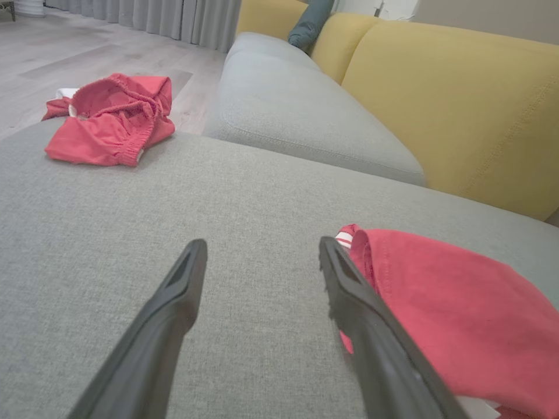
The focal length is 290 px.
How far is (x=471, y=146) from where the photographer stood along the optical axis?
2.259ft

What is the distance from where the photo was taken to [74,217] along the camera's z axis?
224mm

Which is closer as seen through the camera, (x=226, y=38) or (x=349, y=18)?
(x=349, y=18)

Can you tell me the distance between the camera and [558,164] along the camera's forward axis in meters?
0.65

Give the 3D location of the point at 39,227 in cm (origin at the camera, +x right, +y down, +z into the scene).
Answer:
(-18.8, 1.4, 20.6)

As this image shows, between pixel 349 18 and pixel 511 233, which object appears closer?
pixel 511 233

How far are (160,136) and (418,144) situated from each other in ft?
2.47

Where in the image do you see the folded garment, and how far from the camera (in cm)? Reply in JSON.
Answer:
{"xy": [470, 325], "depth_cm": 20.9}

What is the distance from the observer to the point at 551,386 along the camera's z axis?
0.633 ft

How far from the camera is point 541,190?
0.69 metres

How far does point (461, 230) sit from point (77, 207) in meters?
0.45

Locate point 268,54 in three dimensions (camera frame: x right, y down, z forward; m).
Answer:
(-0.060, -0.792, 1.475)

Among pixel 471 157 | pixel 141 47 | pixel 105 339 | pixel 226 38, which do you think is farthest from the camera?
pixel 226 38

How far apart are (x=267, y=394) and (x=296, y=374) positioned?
0.02 m

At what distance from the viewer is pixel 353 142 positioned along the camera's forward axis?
69.5 cm

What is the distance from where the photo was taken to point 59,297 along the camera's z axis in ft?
0.56

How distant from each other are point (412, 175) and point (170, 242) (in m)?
0.65

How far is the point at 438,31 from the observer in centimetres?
96.2
